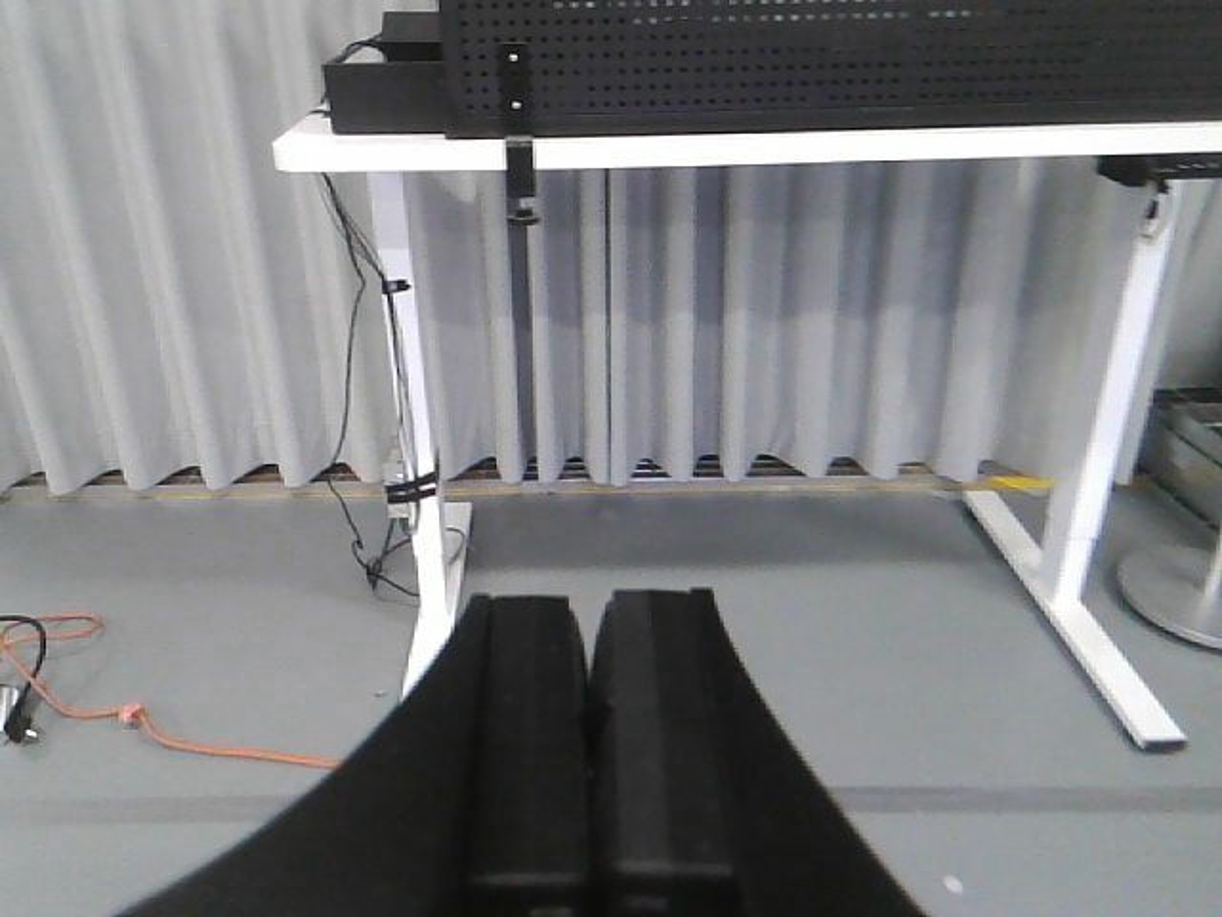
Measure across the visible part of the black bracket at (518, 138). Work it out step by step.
True size ≈ 18.0 cm
Opposite edges: (513, 44), (523, 224)
Apparent size = √((523 - 513)² + (224 - 44)²) = 180 px
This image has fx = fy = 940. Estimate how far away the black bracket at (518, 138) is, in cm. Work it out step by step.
Distance from the camera = focal length × true size / apparent size = 940 × 18.0 / 180 = 94.0 cm
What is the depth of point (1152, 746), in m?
1.326
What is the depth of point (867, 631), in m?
1.574
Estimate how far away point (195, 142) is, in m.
1.724
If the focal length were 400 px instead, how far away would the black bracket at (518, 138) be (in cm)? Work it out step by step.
Distance from the camera = focal length × true size / apparent size = 400 × 18.0 / 180 = 40.0 cm
